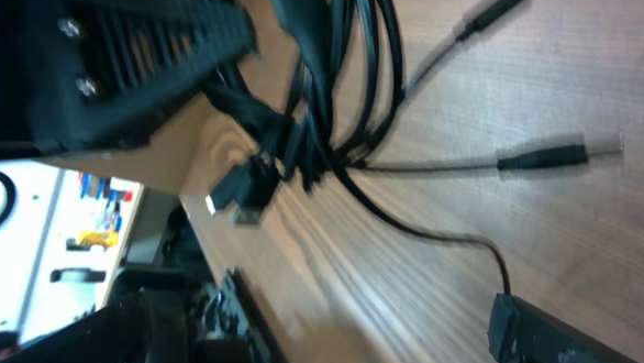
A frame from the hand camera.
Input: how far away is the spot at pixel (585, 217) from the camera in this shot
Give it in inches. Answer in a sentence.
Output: The estimated depth of the spot at pixel (585, 217) from the camera is 7.8 inches.
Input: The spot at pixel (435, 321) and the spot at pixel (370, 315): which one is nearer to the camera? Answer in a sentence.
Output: Of the spot at pixel (435, 321) and the spot at pixel (370, 315), the lower depth value goes to the spot at pixel (435, 321).
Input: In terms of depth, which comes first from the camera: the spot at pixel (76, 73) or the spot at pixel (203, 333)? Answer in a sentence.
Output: Of the spot at pixel (76, 73) and the spot at pixel (203, 333), the lower depth value goes to the spot at pixel (76, 73).
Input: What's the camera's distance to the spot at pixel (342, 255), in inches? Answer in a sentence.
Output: Measured from the camera, the spot at pixel (342, 255) is 13.9 inches away.
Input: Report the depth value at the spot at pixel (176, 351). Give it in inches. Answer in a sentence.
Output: From the viewpoint of this photo, the spot at pixel (176, 351) is 12.9 inches away.
